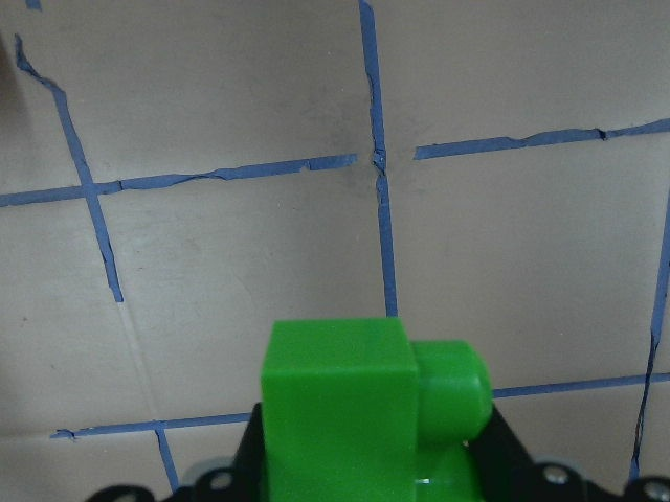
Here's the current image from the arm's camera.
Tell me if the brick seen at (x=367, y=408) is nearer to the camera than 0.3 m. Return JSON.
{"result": true}
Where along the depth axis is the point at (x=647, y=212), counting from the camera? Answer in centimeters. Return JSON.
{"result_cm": 40.4}
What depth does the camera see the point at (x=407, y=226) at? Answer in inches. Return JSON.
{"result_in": 16.1}
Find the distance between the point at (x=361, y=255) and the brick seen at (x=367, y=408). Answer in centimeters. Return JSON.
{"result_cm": 30.5}
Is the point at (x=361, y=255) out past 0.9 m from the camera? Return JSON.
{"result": false}
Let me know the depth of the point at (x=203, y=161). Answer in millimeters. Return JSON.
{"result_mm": 389}
